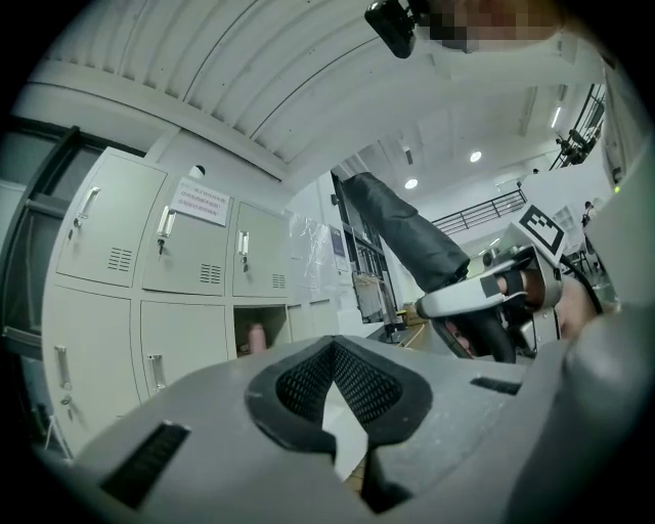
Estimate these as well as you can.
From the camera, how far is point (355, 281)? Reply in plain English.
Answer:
As far as I can tell, point (355, 281) is 2.4 m from the camera.
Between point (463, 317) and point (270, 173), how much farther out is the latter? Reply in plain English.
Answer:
Measured from the camera, point (270, 173) sits behind point (463, 317) by 1.3 m.
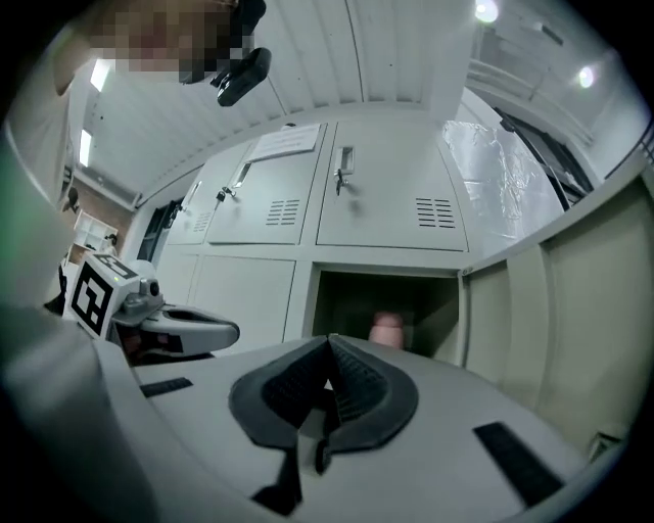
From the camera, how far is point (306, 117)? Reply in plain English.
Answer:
As far as I can tell, point (306, 117) is 1.1 m from the camera.
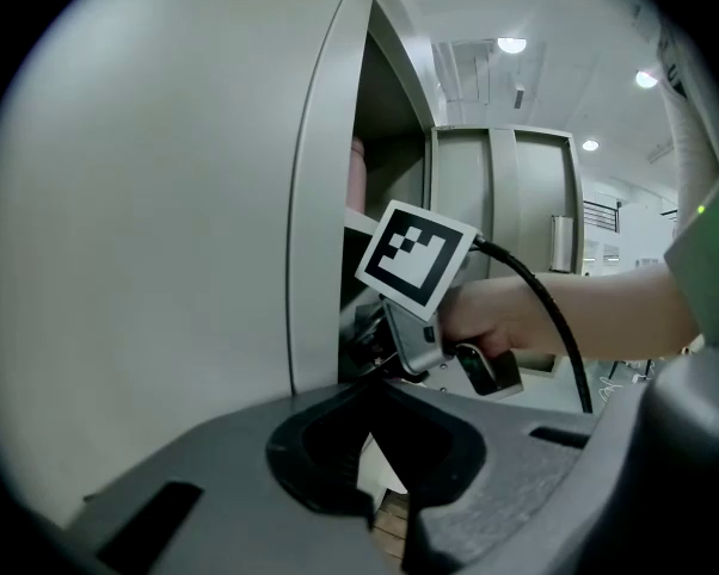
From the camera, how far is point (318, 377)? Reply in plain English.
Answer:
As far as I can tell, point (318, 377) is 0.1 m from the camera.
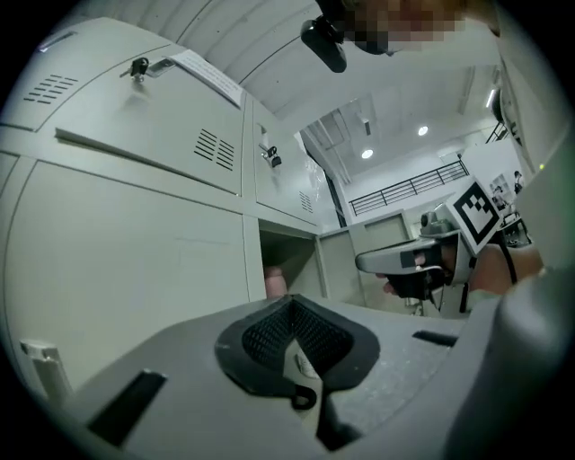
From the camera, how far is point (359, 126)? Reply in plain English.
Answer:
As far as I can tell, point (359, 126) is 3.8 m from the camera.
